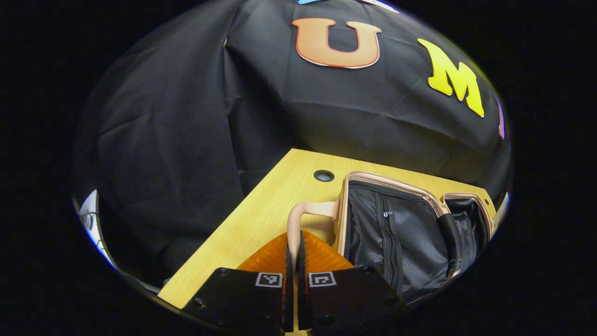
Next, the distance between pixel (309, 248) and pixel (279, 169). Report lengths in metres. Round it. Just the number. 0.27
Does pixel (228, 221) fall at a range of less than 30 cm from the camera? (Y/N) Y
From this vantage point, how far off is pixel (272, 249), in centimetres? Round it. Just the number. 10
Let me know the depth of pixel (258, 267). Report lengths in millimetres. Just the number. 74
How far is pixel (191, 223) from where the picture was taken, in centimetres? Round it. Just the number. 47
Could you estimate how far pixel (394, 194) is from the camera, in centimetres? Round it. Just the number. 21
